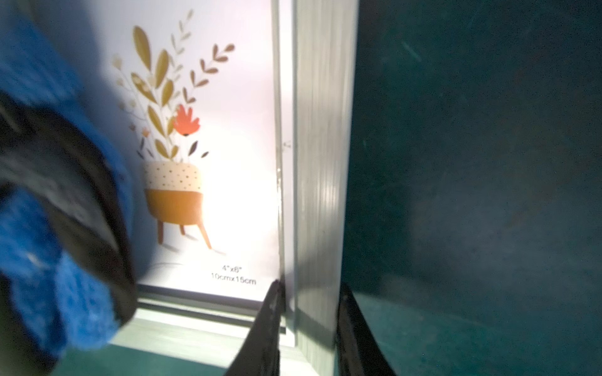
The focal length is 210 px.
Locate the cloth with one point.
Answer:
[29, 243]

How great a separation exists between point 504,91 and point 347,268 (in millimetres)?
87

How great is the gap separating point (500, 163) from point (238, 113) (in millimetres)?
100

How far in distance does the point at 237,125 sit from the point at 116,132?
0.176 ft

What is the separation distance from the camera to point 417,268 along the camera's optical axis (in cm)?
9.6

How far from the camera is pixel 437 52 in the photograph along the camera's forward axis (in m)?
0.073

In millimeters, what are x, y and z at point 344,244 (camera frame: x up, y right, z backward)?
(-25, 22, -99)

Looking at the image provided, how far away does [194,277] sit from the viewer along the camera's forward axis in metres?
0.108

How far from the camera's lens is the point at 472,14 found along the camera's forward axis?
0.068m

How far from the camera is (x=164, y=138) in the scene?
0.281ft

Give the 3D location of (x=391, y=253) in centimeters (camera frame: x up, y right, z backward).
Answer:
(-2.8, 4.3, -9.6)

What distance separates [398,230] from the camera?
9.3 cm

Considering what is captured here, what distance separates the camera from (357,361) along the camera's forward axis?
0.059 metres

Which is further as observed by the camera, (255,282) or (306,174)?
(255,282)

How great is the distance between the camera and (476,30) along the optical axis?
0.227ft

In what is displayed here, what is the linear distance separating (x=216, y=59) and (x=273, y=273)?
0.280 ft

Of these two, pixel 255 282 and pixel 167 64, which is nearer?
pixel 167 64
